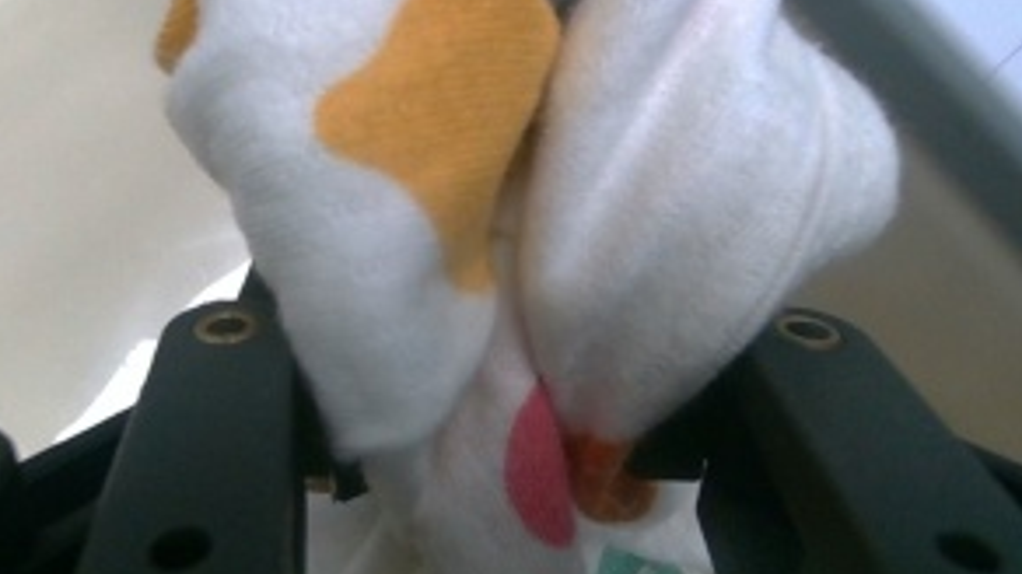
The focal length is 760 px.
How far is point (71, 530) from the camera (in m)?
0.070
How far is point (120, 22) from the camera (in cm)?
17.6
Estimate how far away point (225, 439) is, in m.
0.066
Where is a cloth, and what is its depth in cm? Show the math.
Location: (519, 120)
Endpoints: (292, 341), (894, 196)
Size in the image = √((894 − 292)² + (341 − 196)²) = 619 px
Actual size ≈ 6.4 cm
Distance = focal length × actual size ÷ size in the image = 760 × 6.4 ÷ 619 = 7.9 cm
